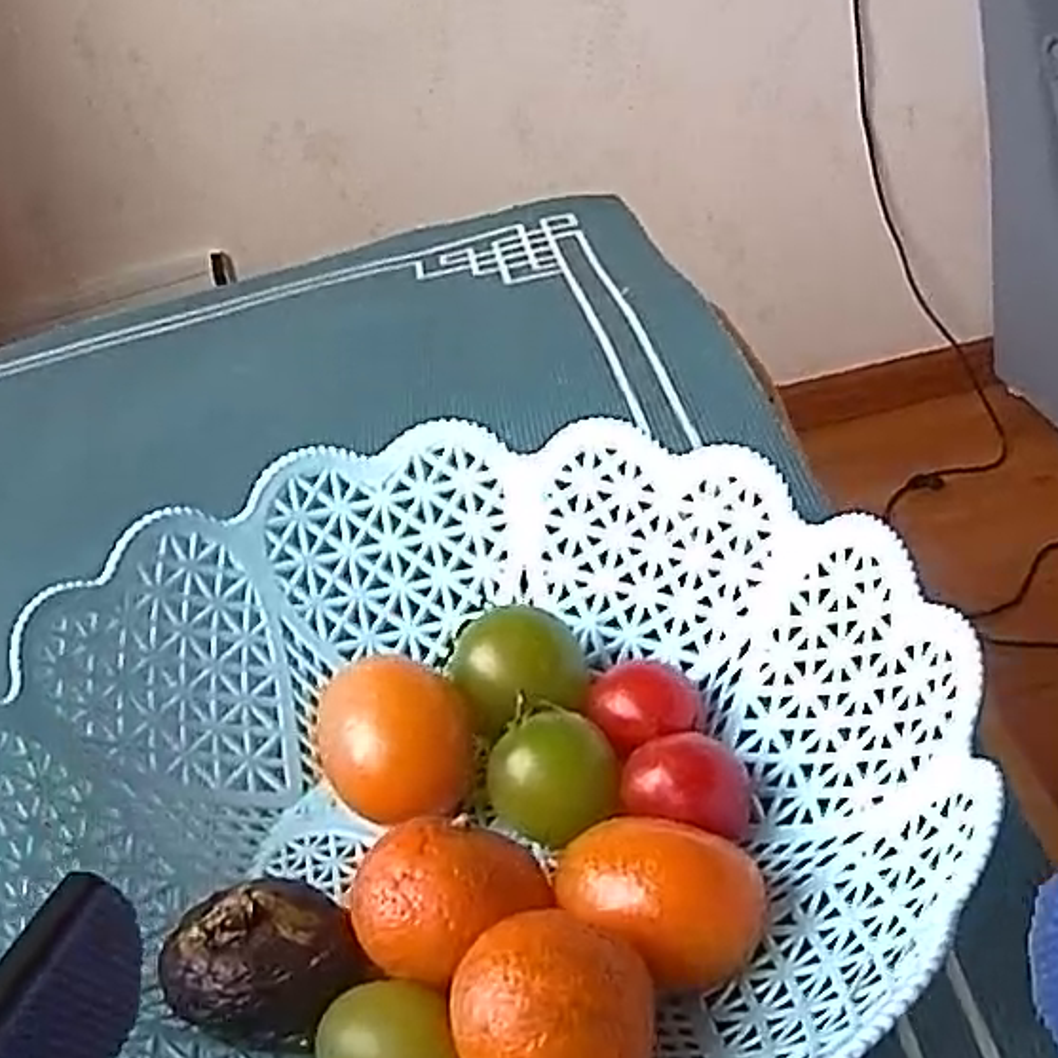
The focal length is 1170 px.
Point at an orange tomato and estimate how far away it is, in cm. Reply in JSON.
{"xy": [675, 895], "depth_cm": 20.8}
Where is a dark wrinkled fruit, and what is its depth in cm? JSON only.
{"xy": [264, 956], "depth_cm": 20.6}
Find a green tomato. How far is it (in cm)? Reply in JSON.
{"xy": [380, 1051], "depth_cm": 19.0}
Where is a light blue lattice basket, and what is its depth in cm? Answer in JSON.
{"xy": [147, 741], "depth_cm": 26.5}
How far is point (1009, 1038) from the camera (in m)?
0.208
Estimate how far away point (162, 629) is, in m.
0.279
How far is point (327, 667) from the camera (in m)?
0.298
